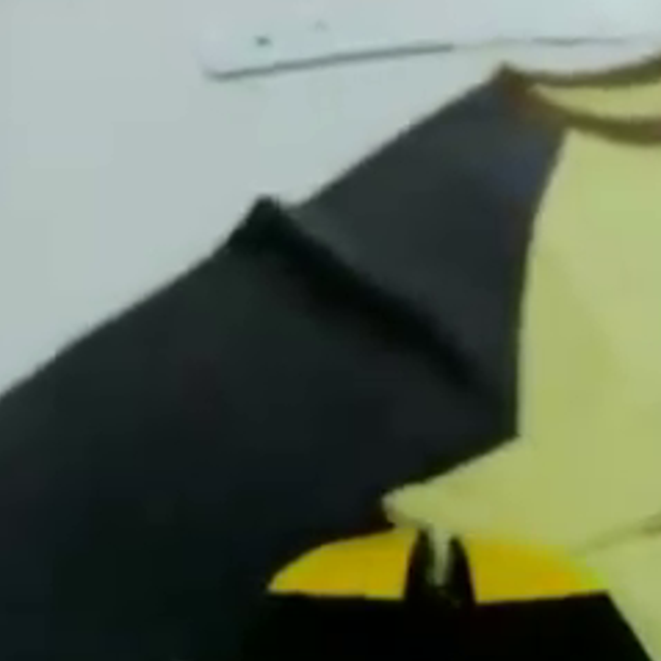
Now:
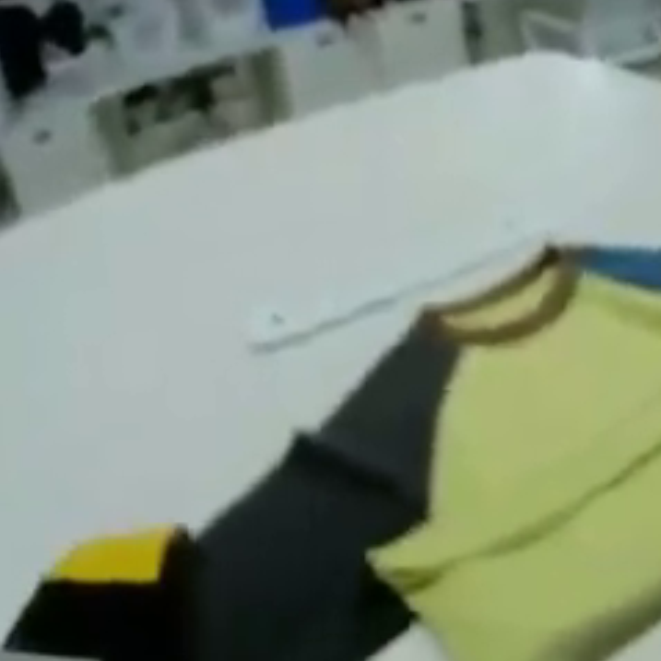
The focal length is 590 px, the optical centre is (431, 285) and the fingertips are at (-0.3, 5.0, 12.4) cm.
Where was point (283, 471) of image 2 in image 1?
[229, 258]
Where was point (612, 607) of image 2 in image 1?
out of view
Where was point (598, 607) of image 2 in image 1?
out of view
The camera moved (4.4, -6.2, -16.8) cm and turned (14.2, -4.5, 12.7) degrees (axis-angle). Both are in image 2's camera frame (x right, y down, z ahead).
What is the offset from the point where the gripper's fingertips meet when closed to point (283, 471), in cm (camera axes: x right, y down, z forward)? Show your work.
Match in image 1: (229, 258)
Lens distortion: too large to triangulate
Depth by eye: about 34.3 cm
Right of the camera: about -9.2 cm
Down from the camera: about 11.5 cm
Offset = (right, down, depth) - fingertips = (-9.2, 11.5, 34.3) - (-0.3, 5.0, 12.4) = (-8.9, 6.5, 21.9) cm
If I closed now, would that point be between the fingertips? no
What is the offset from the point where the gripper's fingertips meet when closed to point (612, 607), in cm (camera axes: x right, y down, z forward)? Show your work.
Match in image 1: out of view, so can't triangulate
Depth by eye: about 23.2 cm
Right of the camera: about 8.3 cm
Down from the camera: about 14.8 cm
Offset = (right, down, depth) - fingertips = (8.3, 14.8, 23.2) - (-0.3, 5.0, 12.4) = (8.6, 9.8, 10.8) cm
If I closed now, would that point be between the fingertips? no
